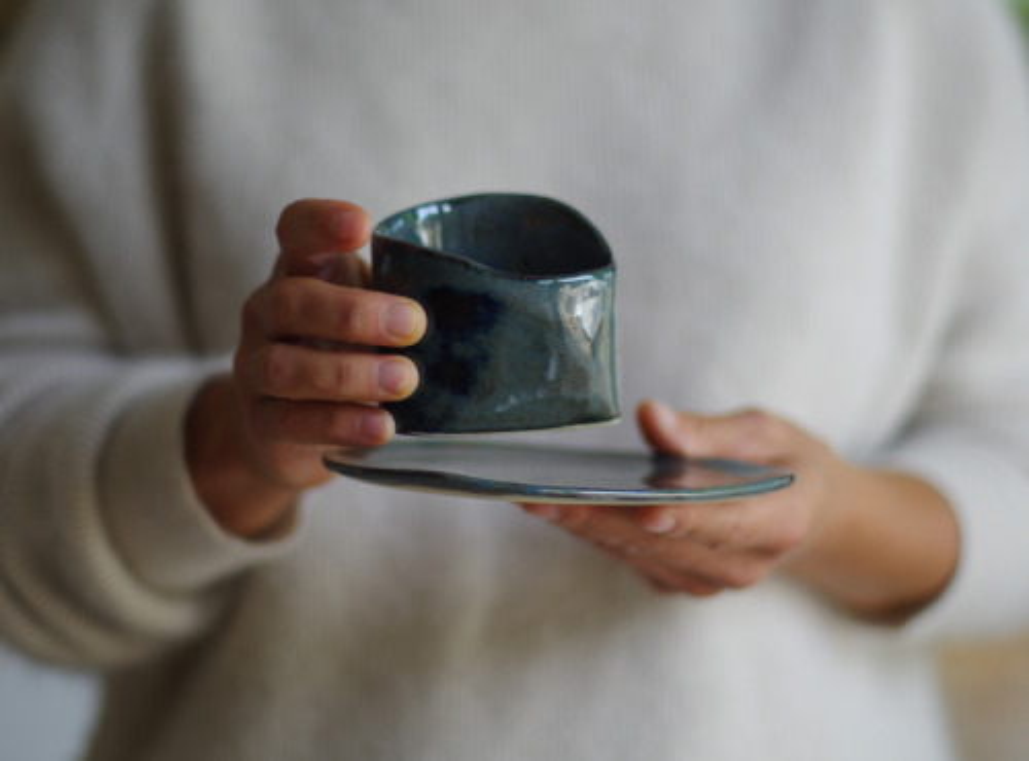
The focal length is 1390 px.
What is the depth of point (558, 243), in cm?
50.8
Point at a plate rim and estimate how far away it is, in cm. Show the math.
Position in the image: (542, 490)
Endpoints: (324, 461), (793, 482)
Size in the image = √((793 − 324)² + (482 − 461)²) = 469 px
Physical size ≈ 14.3 cm
Depth = focal length × physical size ÷ size in the image = 1390 × 14.3 ÷ 469 = 42.4 cm
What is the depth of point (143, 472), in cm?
62.1
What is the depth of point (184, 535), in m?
0.624
